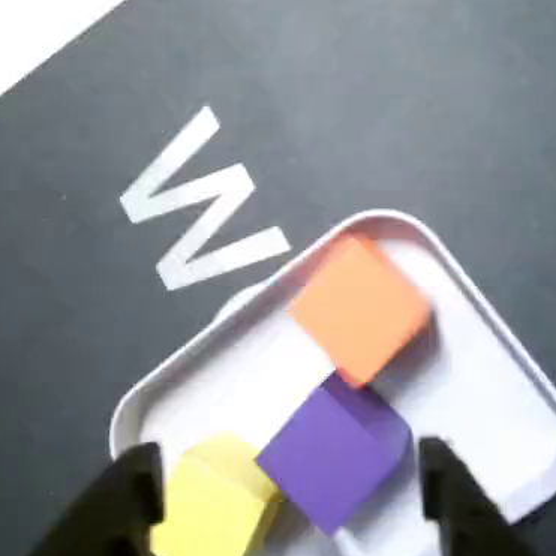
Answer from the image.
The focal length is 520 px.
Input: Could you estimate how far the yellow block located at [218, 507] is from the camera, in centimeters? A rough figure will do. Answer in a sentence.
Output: Along the camera's viewing axis, the yellow block located at [218, 507] is 12 cm out.
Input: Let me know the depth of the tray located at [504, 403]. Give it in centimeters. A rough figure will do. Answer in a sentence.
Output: The distance from the camera to the tray located at [504, 403] is 14 cm.
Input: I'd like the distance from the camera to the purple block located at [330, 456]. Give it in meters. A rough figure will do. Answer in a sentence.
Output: The purple block located at [330, 456] is at a depth of 0.12 m.
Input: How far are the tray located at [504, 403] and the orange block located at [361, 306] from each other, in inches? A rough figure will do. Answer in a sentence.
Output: The distance from the tray located at [504, 403] to the orange block located at [361, 306] is 2 in.
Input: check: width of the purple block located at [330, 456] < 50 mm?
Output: Yes
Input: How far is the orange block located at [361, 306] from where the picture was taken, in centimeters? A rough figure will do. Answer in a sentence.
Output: The distance between the lens and the orange block located at [361, 306] is 12 cm.
